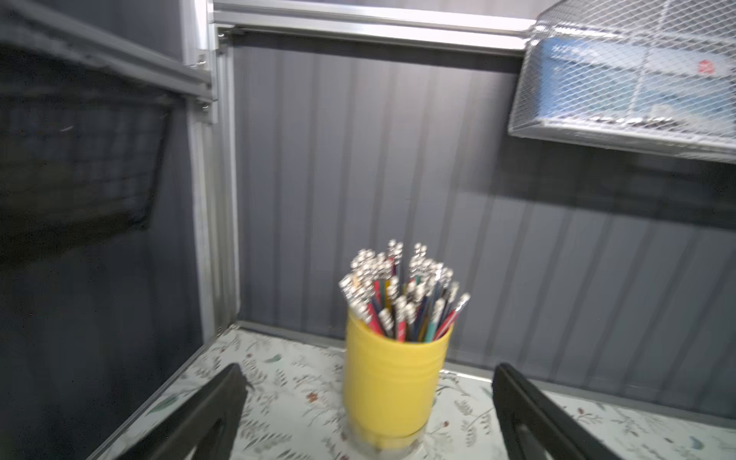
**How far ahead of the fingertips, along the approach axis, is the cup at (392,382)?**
0.095 metres

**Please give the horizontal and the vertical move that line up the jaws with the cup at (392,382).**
right: 0.024 metres, down: 0.144 metres

